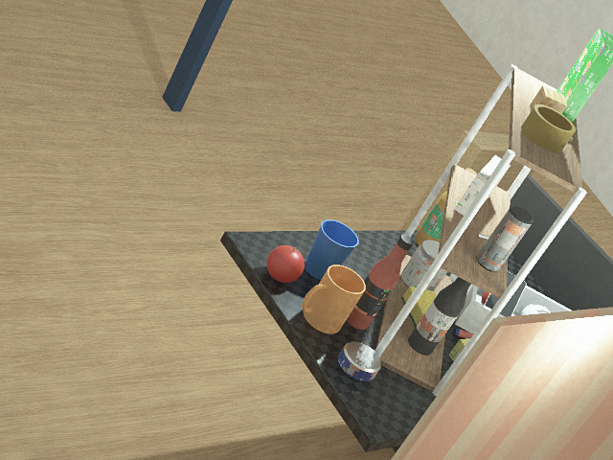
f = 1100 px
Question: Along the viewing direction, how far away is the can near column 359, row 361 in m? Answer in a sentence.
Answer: In this image, the depth of the can near column 359, row 361 is roughly 2.19 m.

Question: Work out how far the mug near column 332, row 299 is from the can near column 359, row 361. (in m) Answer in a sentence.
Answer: The real-world distance between the mug near column 332, row 299 and the can near column 359, row 361 is approximately 0.14 m.

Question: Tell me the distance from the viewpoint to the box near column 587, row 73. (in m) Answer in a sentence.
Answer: The range from the camera to the box near column 587, row 73 is 2.23 m.

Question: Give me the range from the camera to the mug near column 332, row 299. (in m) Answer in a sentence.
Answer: The depth of the mug near column 332, row 299 is 2.24 m.

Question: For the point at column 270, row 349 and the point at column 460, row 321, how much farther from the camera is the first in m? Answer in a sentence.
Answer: The distance from the camera to the point at column 270, row 349 exceeds that to the point at column 460, row 321 by 0.86 m.

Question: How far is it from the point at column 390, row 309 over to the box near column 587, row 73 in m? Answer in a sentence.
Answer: The segment joining the point at column 390, row 309 and the box near column 587, row 73 has a length of 0.66 m.

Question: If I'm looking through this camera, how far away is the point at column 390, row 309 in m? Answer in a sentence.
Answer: In camera coordinates, the point at column 390, row 309 has a depth of 2.44 m.

